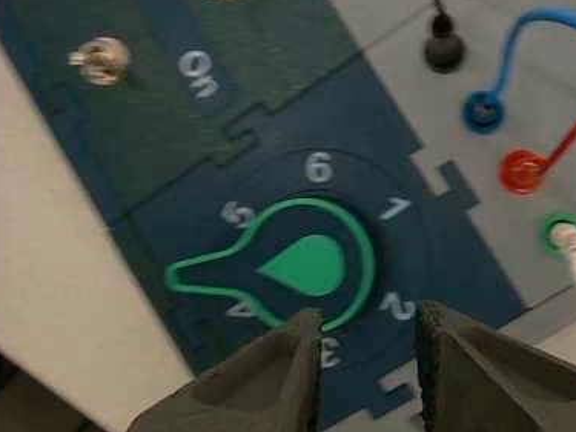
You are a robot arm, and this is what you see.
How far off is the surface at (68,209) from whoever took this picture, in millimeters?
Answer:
338 mm.
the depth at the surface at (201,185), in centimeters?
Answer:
Depth: 22.6 cm.
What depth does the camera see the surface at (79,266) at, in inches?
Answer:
Approximately 13.3 in.
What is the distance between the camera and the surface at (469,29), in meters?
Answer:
The camera is 0.205 m from the surface at (469,29).
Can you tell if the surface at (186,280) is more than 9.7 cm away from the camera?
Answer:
Yep
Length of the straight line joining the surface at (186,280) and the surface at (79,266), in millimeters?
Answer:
Roughly 150 mm.
